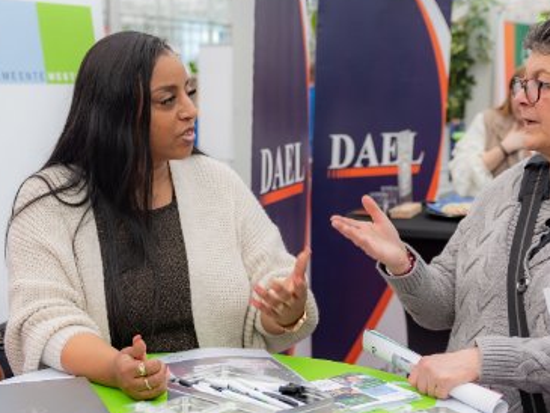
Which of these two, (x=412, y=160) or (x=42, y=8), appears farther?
(x=412, y=160)

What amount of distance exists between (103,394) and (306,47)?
2.16 m

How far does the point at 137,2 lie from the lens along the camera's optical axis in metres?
25.2

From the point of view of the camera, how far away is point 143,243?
7.17 feet

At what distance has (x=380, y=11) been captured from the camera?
13.3ft

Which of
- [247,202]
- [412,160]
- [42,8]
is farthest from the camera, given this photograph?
[412,160]

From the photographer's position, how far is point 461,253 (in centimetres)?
227

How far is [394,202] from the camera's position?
4.16m

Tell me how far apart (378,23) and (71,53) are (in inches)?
51.5

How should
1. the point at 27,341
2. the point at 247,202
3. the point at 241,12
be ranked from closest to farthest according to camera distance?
the point at 27,341 < the point at 247,202 < the point at 241,12

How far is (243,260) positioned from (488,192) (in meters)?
0.63

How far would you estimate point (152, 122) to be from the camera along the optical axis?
222cm

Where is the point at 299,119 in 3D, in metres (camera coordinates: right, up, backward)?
(0.09, 0.33, -3.64)

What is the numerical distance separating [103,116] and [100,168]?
0.12 m

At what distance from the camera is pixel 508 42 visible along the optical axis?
6.55 metres

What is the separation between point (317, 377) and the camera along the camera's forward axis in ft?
6.21

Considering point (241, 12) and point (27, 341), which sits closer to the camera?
point (27, 341)

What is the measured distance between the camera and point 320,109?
13.0 ft

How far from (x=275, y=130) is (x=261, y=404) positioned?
189 centimetres

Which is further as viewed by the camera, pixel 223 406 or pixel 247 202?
pixel 247 202

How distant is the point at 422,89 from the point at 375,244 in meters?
2.25

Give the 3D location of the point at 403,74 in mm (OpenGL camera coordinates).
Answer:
(560, 578, -4158)

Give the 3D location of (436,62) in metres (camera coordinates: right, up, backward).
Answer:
(0.73, 0.65, -4.30)
